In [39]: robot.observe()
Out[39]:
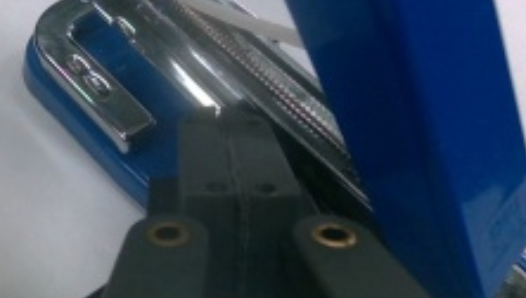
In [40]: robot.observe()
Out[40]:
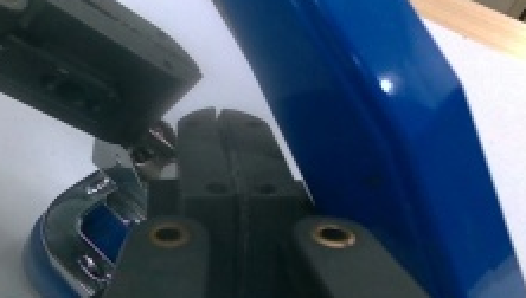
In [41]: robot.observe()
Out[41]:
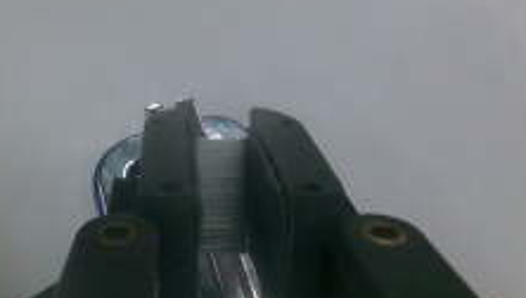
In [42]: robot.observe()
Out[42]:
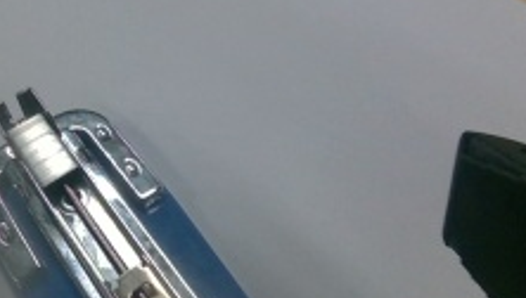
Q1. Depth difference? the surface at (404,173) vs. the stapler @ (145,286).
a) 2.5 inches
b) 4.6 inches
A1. a

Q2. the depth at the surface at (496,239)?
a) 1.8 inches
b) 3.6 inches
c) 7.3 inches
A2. b

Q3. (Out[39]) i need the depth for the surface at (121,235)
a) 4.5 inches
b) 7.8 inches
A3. a

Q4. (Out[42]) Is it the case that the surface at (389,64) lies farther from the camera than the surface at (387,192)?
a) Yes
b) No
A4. a

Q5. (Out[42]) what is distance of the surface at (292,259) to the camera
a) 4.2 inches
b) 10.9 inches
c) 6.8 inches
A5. c

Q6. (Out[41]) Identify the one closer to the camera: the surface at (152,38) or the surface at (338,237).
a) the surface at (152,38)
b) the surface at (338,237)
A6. b

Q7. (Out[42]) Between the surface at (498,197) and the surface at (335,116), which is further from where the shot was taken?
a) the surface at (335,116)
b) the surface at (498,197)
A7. a

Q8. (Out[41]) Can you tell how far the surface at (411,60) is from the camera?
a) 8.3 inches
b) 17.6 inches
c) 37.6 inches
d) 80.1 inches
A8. a

